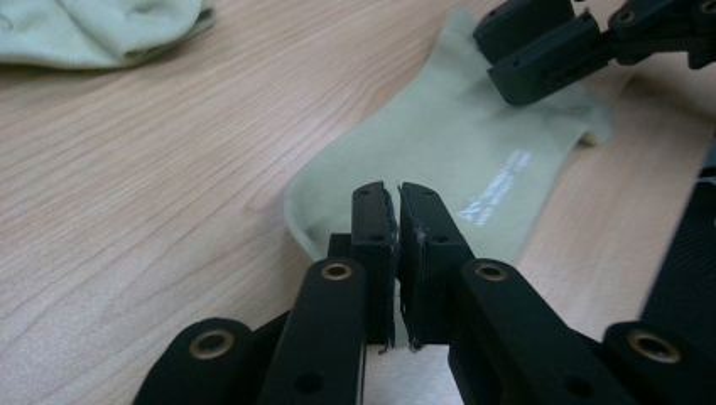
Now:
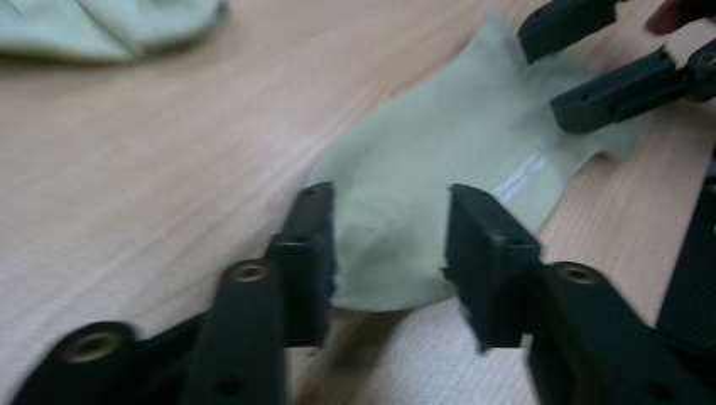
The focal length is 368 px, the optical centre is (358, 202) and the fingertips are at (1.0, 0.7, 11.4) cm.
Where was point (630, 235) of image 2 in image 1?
[616, 232]
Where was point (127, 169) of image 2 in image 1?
[113, 175]
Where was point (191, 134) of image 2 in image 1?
[175, 139]
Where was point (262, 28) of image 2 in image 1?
[247, 32]
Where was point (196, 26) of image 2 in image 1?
[179, 33]
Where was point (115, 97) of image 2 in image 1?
[103, 104]
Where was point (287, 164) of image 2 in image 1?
[269, 167]
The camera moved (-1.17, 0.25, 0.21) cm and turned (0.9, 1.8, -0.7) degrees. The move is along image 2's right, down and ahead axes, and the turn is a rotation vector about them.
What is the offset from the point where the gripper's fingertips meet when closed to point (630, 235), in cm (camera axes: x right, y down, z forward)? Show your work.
Match in image 1: (616, 232)
Lens distortion: small
Corrected for the turn = (616, 232) rotated by (-0.9, -1.8, 0.7) degrees = (599, 240)
Parallax in x = 599 - 630 = -31 px
Pixels from centre = 599 - 358 = 241 px
Depth = (focal length · move right - pixels from centre · move ahead) / parallax = (368 · (-1.17) - 241 · 0.21) / (-31) = (-430.56 - 50.61) / (-31) = -481.17 / (-31) = 15.5 cm
Right of the camera = (x - centre x) · depth / focal length = (630 - 358) · 15.5 / 368 = 11.5 cm
Down from the camera = (y - centre y) · depth / focal length = (235 - 202) · 15.5 / 368 = 1.4 cm
Offset = (right, down, depth) - fingertips = (11.5, 1.4, 15.5) - (1.0, 0.7, 11.4) = (10.5, 0.7, 4.1) cm
Is that point where the fingertips would close? no
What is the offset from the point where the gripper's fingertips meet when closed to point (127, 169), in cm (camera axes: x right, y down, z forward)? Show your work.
Match in image 1: (113, 175)
Lens distortion: small
Corrected for the turn = (113, 175) rotated by (-0.9, -1.8, 0.7) degrees = (97, 177)
Parallax in x = 97 - 127 = -30 px
Pixels from centre = 97 - 358 = -261 px
Depth = (focal length · move right - pixels from centre · move ahead) / parallax = (368 · (-1.17) - (-261) · 0.21) / (-30) = (-430.56 - (-54.81)) / (-30) = -375.75 / (-30) = 12.5 cm
Right of the camera = (x - centre x) · depth / focal length = (127 - 358) · 12.5 / 368 = -7.8 cm
Down from the camera = (y - centre y) · depth / focal length = (169 - 202) · 12.5 / 368 = -1.1 cm
Offset = (right, down, depth) - fingertips = (-7.8, -1.1, 12.5) - (1.0, 0.7, 11.4) = (-8.8, -1.8, 1.1) cm
Is that point where the fingertips would close? no
